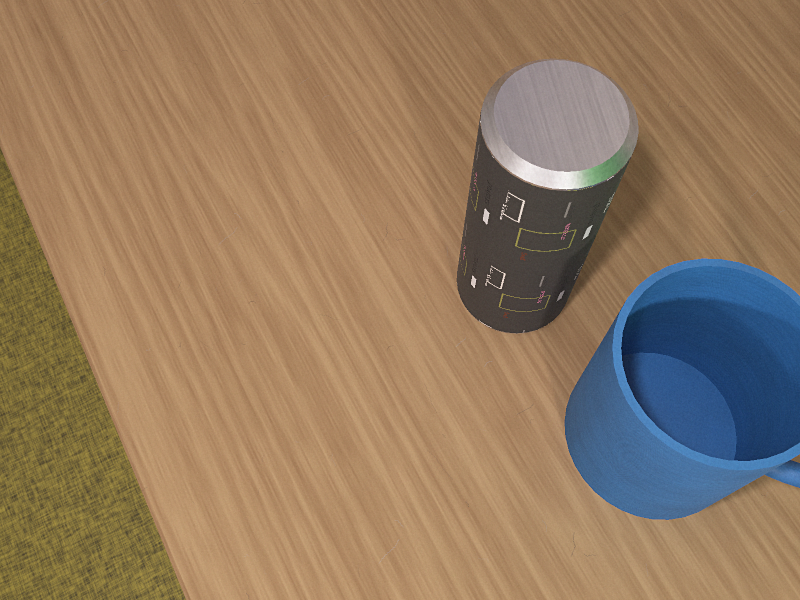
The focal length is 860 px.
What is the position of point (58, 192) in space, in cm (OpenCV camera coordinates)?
(-17.0, -5.3, 42.8)

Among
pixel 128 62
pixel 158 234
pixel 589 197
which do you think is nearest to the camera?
pixel 589 197

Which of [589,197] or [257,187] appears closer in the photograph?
[589,197]

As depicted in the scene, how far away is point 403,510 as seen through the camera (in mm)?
365

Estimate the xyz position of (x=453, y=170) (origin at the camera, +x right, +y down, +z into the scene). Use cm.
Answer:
(2.7, -6.5, 43.4)

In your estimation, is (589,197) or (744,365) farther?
(744,365)

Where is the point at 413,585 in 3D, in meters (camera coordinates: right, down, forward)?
(0.006, 0.117, 0.352)

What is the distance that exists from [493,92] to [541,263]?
2.78 inches

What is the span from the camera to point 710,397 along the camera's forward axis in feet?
1.252

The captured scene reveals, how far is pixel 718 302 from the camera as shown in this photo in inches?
13.12

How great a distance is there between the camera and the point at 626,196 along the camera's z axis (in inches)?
16.86

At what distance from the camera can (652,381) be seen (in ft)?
1.261

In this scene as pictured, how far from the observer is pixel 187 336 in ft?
1.302

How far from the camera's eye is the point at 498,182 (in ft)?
0.958

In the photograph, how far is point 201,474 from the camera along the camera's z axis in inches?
14.60

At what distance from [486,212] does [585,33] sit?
20.4cm

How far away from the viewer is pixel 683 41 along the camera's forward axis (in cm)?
46.8

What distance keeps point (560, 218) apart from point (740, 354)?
0.113 meters

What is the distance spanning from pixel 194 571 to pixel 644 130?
30.4 centimetres

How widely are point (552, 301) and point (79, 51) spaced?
0.290 m

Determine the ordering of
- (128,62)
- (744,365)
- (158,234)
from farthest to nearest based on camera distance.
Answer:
(128,62)
(158,234)
(744,365)

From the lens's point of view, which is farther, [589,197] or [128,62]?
[128,62]

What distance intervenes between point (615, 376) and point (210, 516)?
0.181m
